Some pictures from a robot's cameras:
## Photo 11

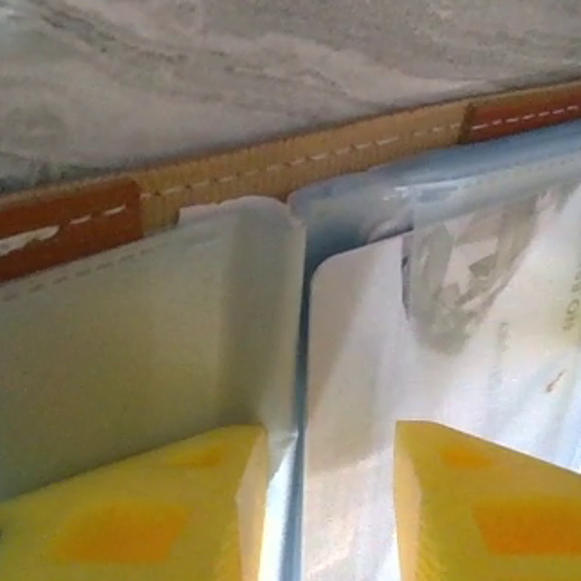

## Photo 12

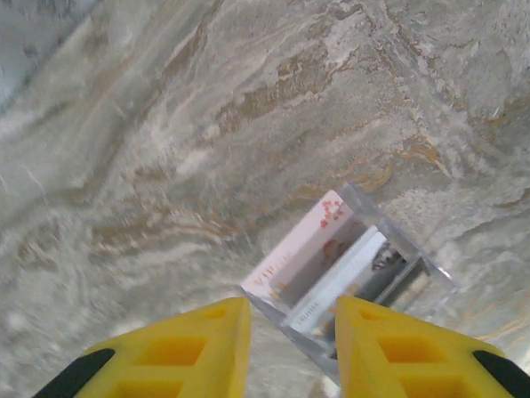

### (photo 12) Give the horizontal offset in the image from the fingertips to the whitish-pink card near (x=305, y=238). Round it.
1 centimetre right

